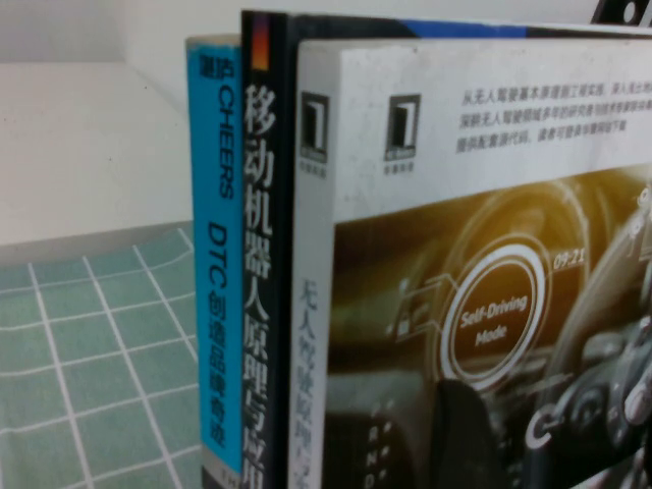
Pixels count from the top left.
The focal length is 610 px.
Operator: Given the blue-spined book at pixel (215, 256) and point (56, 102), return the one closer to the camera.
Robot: blue-spined book at pixel (215, 256)
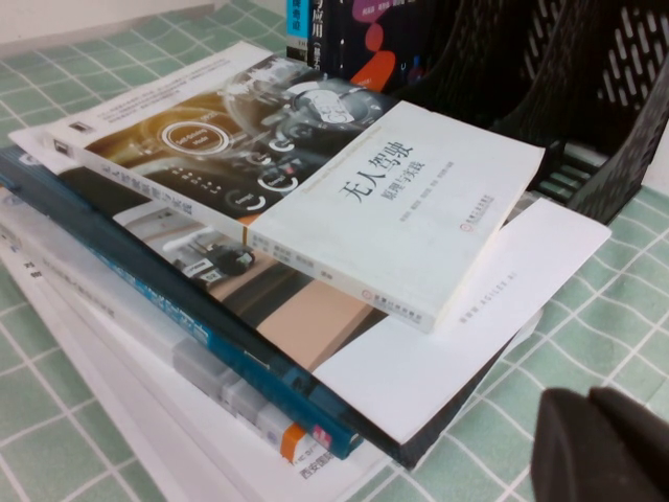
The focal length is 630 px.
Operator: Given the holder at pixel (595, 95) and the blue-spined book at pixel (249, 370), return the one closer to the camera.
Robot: blue-spined book
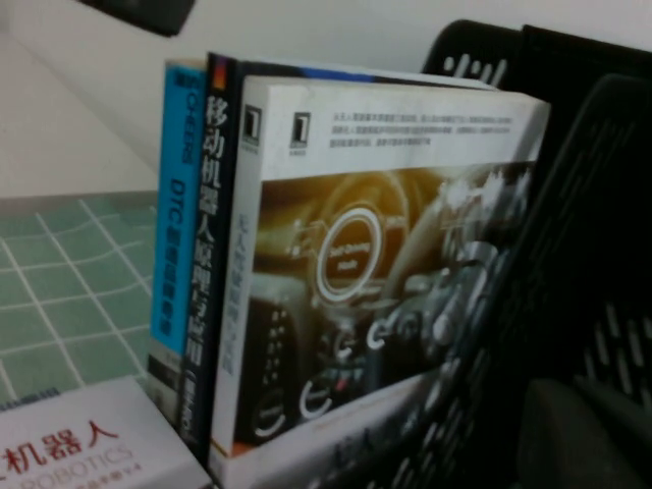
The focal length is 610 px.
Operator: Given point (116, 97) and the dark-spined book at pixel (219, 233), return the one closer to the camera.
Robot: dark-spined book at pixel (219, 233)
